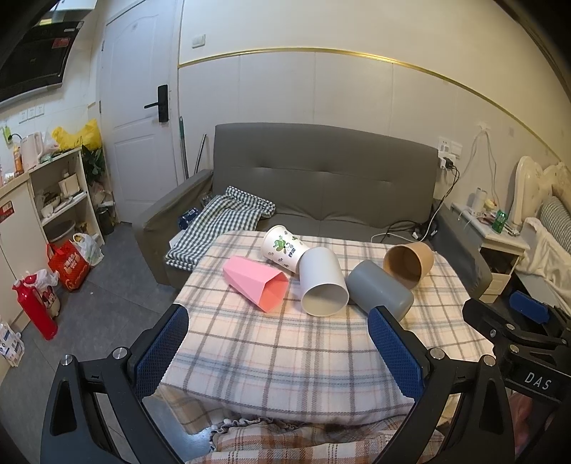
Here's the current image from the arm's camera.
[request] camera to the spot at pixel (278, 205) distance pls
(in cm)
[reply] 108.0 centimetres
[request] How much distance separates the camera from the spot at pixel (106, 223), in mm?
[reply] 1489 millimetres
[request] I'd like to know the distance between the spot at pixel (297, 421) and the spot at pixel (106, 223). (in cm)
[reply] 204.0 centimetres
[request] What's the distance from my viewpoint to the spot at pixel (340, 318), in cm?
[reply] 31.9 centimetres
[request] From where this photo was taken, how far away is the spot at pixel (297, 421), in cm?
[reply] 19.8 centimetres
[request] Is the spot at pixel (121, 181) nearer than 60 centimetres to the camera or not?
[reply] no
